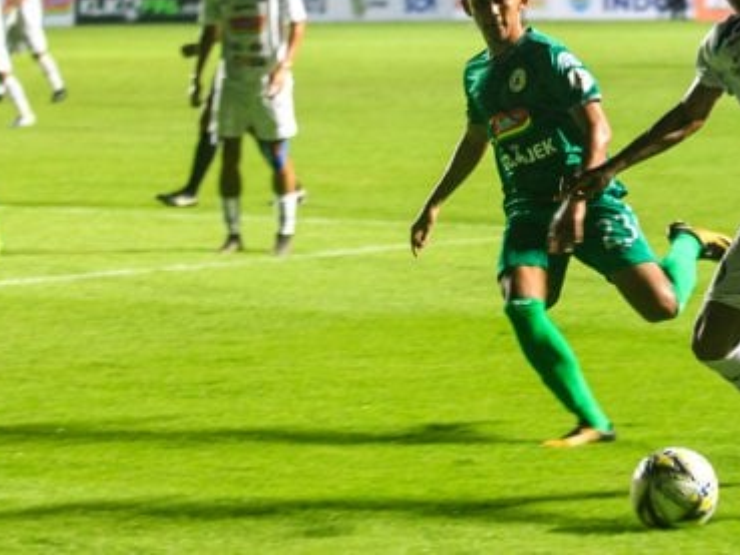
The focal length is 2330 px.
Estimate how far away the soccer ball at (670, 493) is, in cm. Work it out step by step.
Edges: (630, 487), (719, 487)
True span ~ 28.2 cm
Span in pixels = 719 - 630 = 89 px
Depth = focal length * true span / span in pixels = 2330 * 28.2 / 89 = 738.3 cm
